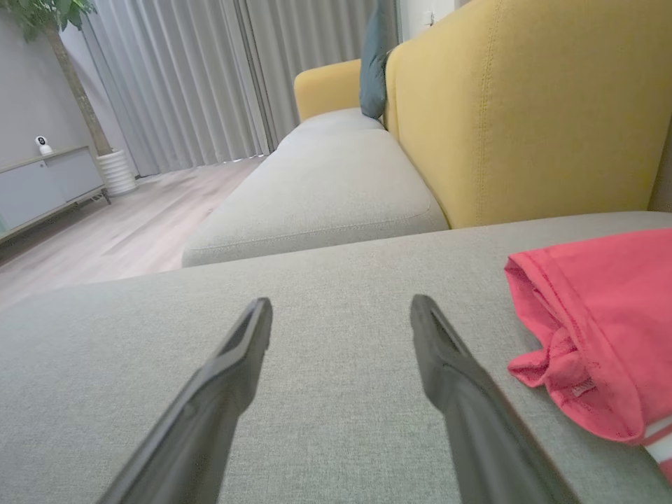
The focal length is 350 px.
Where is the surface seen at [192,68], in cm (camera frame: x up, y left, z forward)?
(180.3, 141.8, 351.7)

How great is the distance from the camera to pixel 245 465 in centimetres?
20.9

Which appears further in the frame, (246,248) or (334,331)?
(246,248)

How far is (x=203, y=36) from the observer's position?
11.129 feet

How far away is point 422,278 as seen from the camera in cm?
35.6

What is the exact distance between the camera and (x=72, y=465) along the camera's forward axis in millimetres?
231

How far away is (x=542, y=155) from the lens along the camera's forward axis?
53.0 centimetres

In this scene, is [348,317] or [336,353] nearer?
[336,353]

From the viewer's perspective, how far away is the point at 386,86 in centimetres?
170.3

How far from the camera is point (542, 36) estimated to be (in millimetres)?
471

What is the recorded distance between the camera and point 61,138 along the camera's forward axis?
295.3cm

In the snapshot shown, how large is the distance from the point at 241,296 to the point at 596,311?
324 mm

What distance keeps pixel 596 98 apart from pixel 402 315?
1.484 feet

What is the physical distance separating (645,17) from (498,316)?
1.594 feet

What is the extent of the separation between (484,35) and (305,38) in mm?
3360

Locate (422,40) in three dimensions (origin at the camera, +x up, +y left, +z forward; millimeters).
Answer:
(564, -231, 957)

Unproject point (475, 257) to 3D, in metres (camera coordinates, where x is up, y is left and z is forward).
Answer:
(-0.007, -0.154, 0.381)

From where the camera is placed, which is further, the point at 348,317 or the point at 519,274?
the point at 348,317

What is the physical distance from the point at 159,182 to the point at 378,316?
145.06 inches

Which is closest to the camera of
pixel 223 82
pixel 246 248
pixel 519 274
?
pixel 519 274

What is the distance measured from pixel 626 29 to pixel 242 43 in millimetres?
3595

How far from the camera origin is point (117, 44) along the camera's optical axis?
345.5 centimetres

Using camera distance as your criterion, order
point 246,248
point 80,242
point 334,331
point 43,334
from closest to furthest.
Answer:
1. point 334,331
2. point 43,334
3. point 246,248
4. point 80,242
